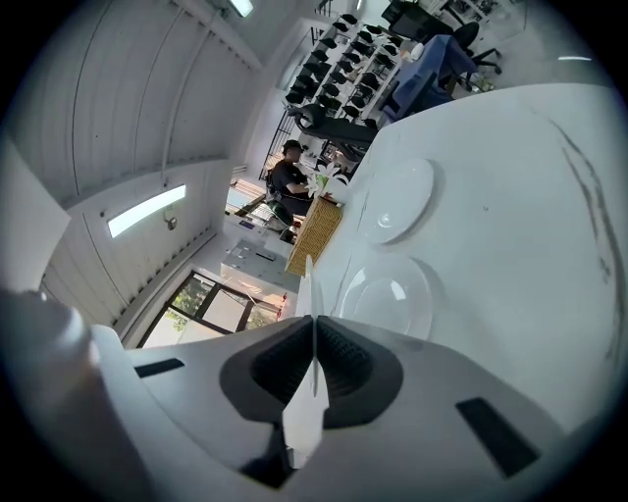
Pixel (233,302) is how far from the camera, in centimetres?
276.9
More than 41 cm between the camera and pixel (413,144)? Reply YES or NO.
NO.
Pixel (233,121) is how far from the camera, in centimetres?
222.2
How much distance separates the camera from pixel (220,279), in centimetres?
276.7
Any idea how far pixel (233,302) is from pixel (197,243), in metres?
1.600
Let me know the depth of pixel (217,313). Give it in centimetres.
242.4
